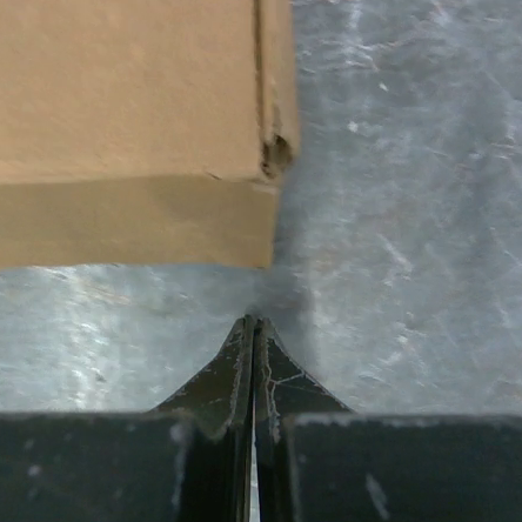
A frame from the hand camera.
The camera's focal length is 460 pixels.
Is the ready-made brown cardboard box at <69, 128> positioned to the left or right of the gripper in this frame? Tell me briefly.
Left, that's it.
I'd like the distance from the camera to the ready-made brown cardboard box at <69, 128>. Measure in cm. No need to be exact. Tell me briefly.
Close to 11 centimeters.
